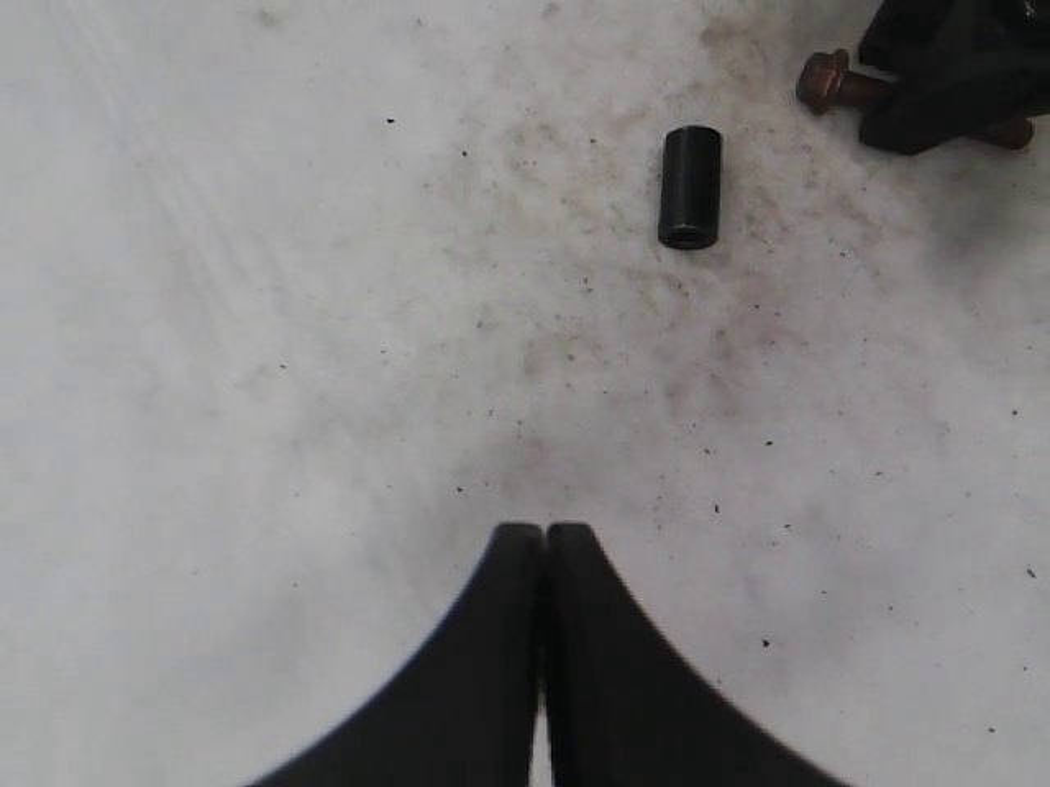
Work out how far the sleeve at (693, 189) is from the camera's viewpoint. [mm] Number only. 242
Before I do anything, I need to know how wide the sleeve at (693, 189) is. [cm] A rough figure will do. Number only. 2
